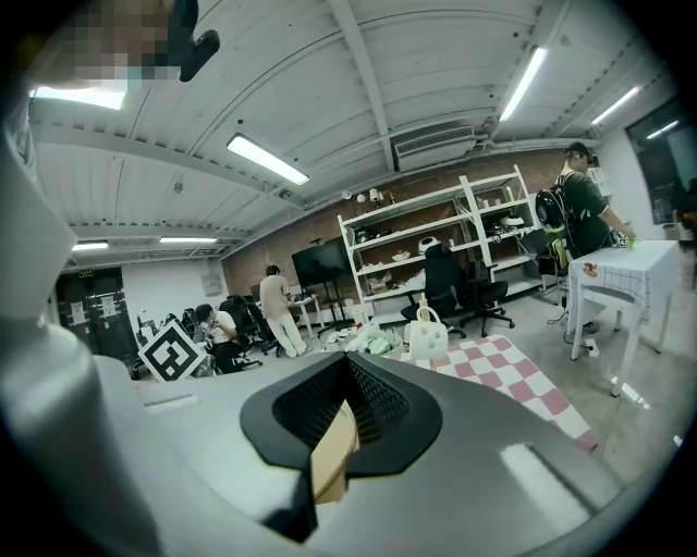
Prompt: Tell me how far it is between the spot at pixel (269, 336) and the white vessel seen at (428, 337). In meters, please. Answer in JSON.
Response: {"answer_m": 2.7}

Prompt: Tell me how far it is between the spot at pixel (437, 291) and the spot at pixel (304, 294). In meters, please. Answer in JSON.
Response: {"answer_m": 2.5}

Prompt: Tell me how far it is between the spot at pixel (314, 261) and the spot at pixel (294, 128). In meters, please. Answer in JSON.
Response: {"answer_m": 2.1}

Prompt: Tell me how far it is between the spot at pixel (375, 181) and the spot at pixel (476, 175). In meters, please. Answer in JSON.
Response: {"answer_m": 1.9}

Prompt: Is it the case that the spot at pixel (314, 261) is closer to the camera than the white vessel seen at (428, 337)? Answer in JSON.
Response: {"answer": false}

